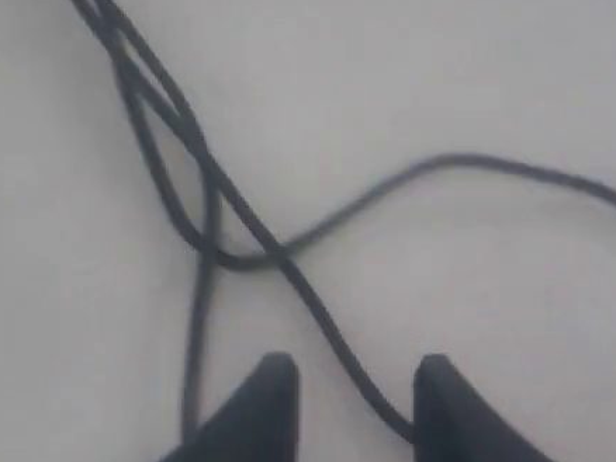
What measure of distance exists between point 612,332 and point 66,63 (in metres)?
0.290

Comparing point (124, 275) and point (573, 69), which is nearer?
point (124, 275)

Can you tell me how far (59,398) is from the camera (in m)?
0.286

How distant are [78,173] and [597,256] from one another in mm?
244

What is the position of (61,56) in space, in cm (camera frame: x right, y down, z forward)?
(-12.2, -8.6, 35.7)

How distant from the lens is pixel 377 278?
1.016ft

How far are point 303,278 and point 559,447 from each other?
0.128 meters

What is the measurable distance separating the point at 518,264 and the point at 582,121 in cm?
9.1

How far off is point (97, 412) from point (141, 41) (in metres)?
0.180

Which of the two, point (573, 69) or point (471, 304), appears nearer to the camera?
point (471, 304)

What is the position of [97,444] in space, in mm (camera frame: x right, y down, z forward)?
(-81, 83, 278)

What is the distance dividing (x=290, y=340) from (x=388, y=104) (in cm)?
13.3

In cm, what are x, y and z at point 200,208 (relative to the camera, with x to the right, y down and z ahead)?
(-4.9, -1.0, 32.0)

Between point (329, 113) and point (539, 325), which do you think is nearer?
point (539, 325)

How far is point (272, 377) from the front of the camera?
0.347ft

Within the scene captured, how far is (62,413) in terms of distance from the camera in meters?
0.283

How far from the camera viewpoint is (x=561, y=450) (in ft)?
0.920

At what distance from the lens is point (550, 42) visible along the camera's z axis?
0.370m

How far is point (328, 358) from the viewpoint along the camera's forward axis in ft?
0.965

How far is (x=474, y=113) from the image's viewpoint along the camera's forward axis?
1.146 feet

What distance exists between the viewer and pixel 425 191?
329 millimetres
